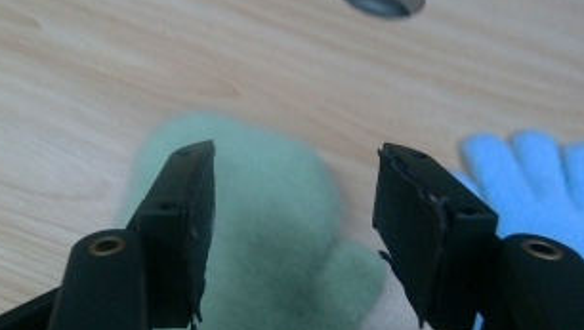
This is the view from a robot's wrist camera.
Is it the case that the spot at (25, 98) is closer to the camera than the spot at (241, 302)? Answer in JSON.
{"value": false}

How far does the camera sit from the green mitten at (262, 233), in inches? Answer in JSON.
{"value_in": 6}

How far is the spot at (397, 48) from the green mitten at (262, 233), in inches? Answer in JSON.
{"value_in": 5}

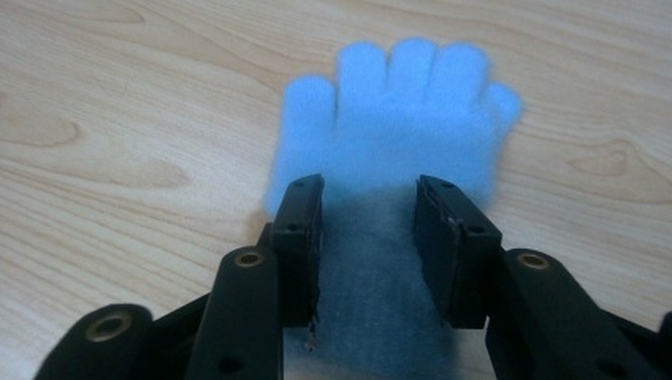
Is it the case that the spot at (355, 76) is closer to the camera than the blue glove at (401, 119)? Answer in JSON.
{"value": false}

How far does the camera sit from the spot at (507, 182), in inches? Answer in JSON.
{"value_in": 5}

How far is the spot at (507, 182) from the blue glove at (401, 119), in inches? Answer in JSON.
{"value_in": 2}

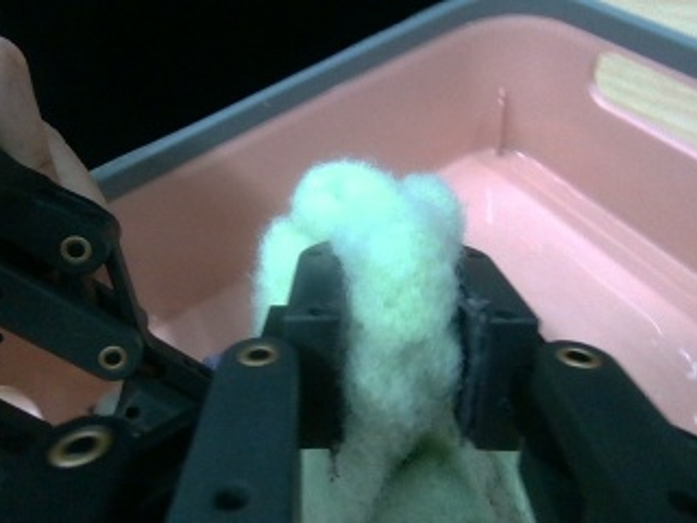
Is it the case that the glove at (373, 286) is closer to the camera than the spot at (580, 73)? Answer in JSON.
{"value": true}

How far does the camera sit from the spot at (173, 332), in inches? Answer in JSON.
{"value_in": 9}

How far is the glove at (373, 286) from the spot at (151, 269), in inches? Answer in JSON.
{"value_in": 7}

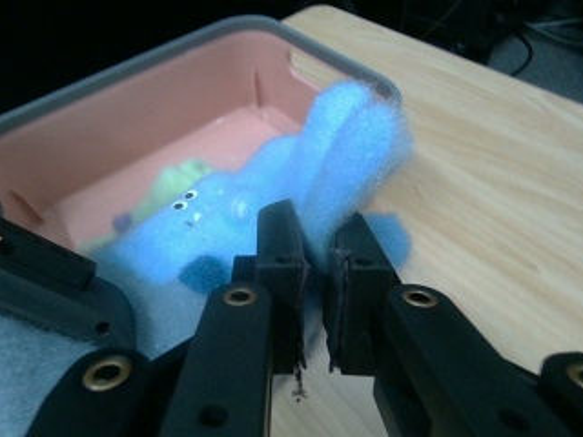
Is it the case that the spot at (511, 283) is closer to the camera than the spot at (137, 75)? Answer in JSON.
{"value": true}

How far does the camera sit from the spot at (534, 97), in inches? Answer in JSON.
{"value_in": 15}

How far is the pink bin at (155, 117) from the pale wooden counter at (520, 199), in inches? Answer in JSON.
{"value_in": 12}

